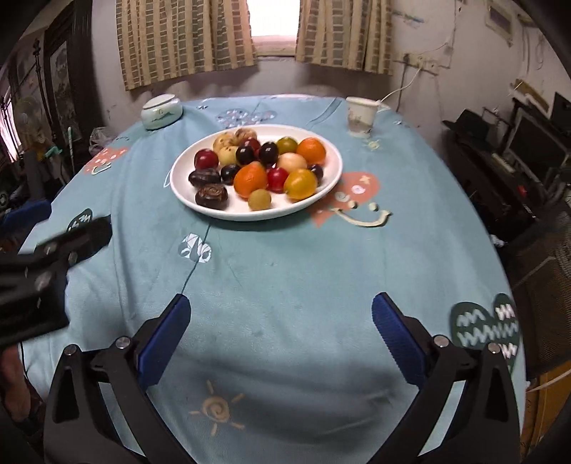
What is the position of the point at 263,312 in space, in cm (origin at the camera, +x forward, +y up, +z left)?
(18.9, -7.1, 1.7)

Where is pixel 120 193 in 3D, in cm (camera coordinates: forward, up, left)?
(30.8, 7.0, 29.0)

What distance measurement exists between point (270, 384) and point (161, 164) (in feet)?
1.34

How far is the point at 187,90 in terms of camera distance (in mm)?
1006

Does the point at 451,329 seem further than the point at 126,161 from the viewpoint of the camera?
No

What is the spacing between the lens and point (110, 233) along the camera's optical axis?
0.325ft

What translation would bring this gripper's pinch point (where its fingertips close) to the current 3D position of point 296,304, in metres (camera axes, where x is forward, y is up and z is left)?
(0.063, -0.029, -0.012)

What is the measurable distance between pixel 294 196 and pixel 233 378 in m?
0.21

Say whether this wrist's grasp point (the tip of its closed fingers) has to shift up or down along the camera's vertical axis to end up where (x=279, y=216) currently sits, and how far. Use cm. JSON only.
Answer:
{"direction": "up", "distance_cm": 5.5}

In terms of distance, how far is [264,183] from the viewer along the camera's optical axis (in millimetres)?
270

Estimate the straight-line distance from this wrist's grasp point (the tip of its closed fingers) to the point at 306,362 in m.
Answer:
0.08

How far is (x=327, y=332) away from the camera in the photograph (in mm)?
173

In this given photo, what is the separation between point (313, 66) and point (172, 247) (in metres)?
1.12

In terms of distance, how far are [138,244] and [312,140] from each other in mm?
286

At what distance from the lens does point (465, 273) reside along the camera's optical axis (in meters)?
0.20

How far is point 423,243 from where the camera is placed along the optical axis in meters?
0.23

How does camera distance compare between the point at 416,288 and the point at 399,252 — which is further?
the point at 399,252

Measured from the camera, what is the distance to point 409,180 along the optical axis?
311 millimetres

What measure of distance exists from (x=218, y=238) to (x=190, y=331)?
0.361 ft

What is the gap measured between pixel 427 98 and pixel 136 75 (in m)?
1.70

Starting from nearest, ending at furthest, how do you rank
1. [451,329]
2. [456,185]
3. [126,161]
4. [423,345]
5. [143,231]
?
[423,345]
[451,329]
[143,231]
[456,185]
[126,161]

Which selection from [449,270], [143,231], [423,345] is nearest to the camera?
[423,345]

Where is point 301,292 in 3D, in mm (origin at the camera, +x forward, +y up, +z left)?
(201, -56, -17)

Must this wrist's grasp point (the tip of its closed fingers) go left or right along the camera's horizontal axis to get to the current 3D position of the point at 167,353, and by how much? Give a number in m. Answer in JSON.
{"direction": "left", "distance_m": 0.051}

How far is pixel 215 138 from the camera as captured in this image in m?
0.37

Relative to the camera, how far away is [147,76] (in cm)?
83.4

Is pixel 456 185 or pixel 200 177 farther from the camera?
pixel 456 185
